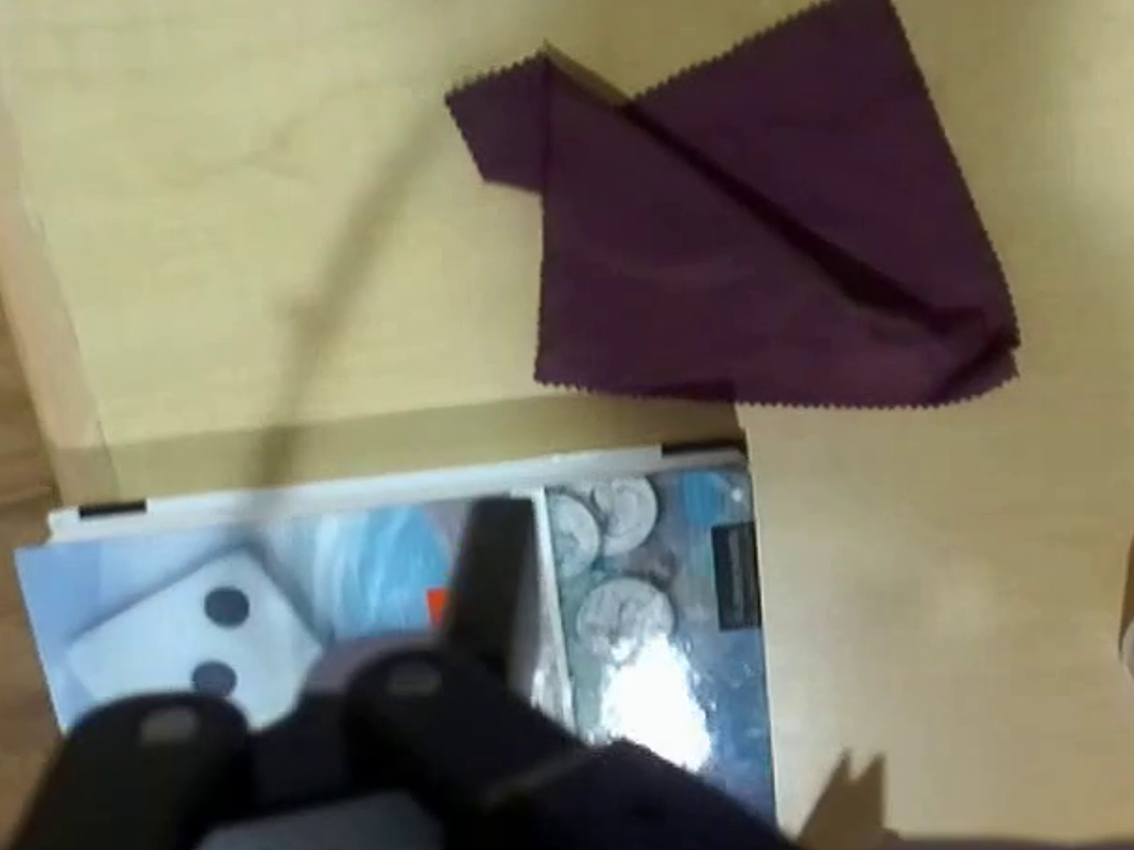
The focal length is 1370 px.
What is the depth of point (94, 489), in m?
0.465
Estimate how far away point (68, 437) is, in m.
0.458
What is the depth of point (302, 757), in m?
0.112
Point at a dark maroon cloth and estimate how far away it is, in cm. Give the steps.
Location: (771, 268)
Endpoints: (540, 275), (962, 179)
Span in pixels = √((962 − 540)² + (275 − 179)²) = 433 px
Physical span ≈ 14.3 cm
Depth = focal length × physical span ÷ span in pixels = 1370 × 14.3 ÷ 433 = 45.2 cm
